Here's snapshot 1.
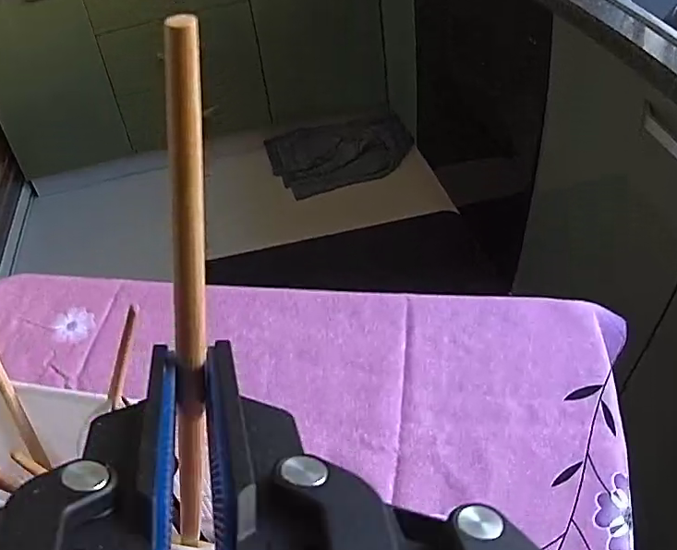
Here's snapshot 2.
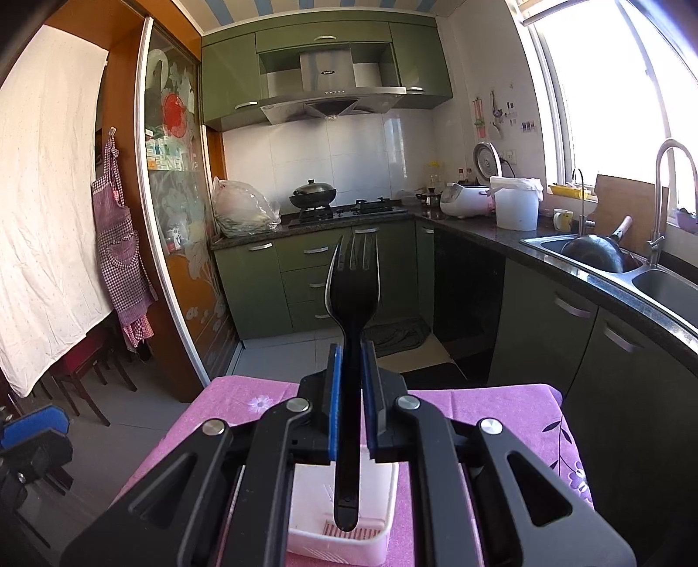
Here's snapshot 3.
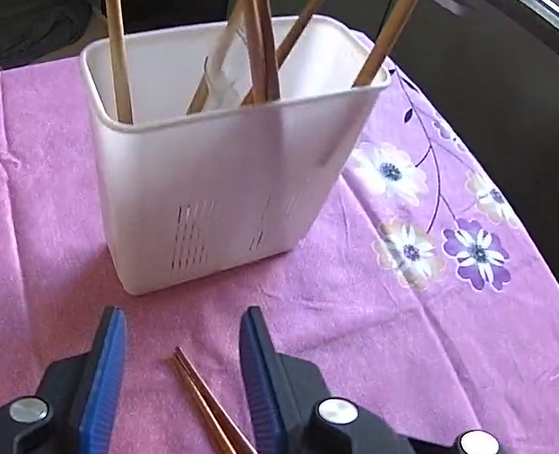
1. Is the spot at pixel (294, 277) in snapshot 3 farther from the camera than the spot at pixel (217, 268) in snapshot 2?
No
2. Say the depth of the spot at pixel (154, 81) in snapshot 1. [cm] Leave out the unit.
160.5
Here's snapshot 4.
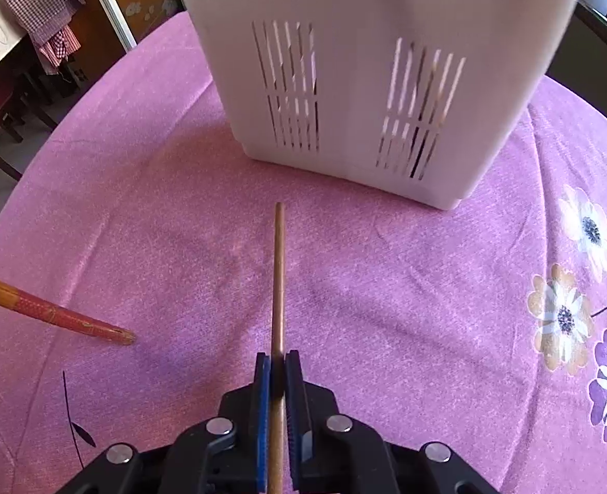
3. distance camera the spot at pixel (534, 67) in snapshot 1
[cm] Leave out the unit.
91.5
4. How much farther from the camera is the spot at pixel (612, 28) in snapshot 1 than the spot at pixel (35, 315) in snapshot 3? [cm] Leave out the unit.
39.3
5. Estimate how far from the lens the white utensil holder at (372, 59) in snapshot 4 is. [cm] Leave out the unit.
9.9
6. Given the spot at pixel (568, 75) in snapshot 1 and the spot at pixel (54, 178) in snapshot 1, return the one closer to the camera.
spot at pixel (568, 75) in snapshot 1
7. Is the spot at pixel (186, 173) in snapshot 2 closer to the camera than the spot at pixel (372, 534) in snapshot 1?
No
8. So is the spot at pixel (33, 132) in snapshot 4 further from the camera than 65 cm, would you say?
Yes
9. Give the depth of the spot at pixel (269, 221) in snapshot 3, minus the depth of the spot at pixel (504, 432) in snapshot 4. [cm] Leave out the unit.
17.2
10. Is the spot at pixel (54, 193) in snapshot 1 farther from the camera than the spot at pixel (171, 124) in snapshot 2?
Yes
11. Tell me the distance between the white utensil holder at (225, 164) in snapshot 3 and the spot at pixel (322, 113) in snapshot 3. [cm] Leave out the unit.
5.1
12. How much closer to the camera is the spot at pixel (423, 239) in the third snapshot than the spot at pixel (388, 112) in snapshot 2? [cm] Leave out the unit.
142.9
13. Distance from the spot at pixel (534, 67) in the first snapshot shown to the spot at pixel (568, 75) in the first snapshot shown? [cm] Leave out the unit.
10.8
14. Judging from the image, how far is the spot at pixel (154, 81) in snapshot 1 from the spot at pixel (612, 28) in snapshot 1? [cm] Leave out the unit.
136.3
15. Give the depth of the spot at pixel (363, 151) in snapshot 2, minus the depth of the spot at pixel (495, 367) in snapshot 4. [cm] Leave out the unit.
178.4
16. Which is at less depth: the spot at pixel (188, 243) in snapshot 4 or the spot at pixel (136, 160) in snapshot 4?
spot at pixel (188, 243) in snapshot 4
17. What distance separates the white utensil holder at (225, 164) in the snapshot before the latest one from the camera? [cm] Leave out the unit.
21.4
